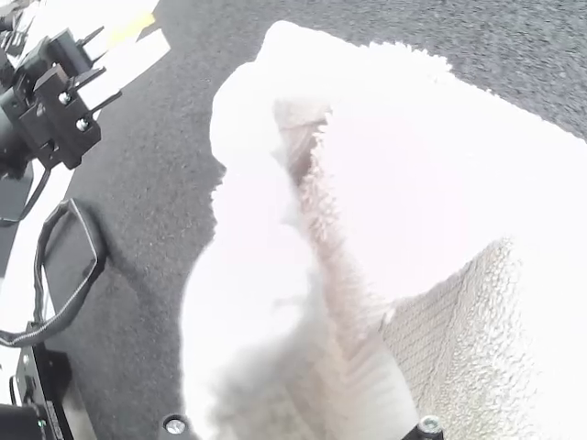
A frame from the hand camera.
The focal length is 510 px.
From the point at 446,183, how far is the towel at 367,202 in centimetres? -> 3.1
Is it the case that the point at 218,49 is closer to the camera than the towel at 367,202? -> no
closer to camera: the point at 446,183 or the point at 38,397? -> point at 446,183
